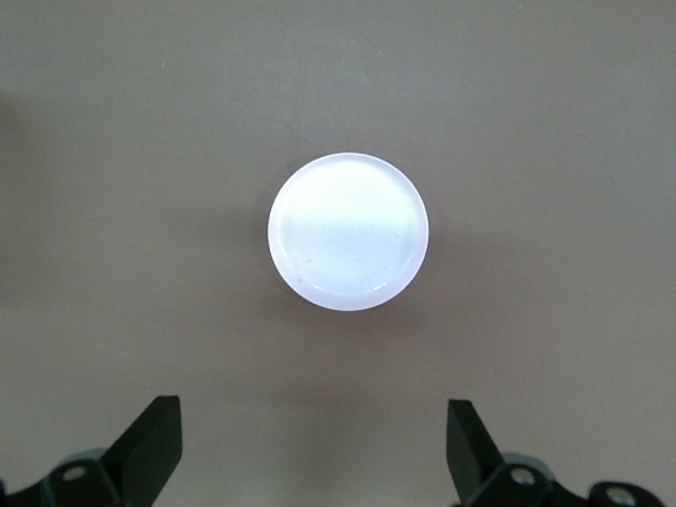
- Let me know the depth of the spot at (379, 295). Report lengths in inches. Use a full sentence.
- The range from the camera to the spot at (379, 295) is 21.4 in.
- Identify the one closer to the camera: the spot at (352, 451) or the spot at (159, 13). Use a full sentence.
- Of the spot at (159, 13) and the spot at (352, 451), the one nearer the lens is the spot at (159, 13).
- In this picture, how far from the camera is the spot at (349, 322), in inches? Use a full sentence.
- The range from the camera to the spot at (349, 322) is 22.2 in.
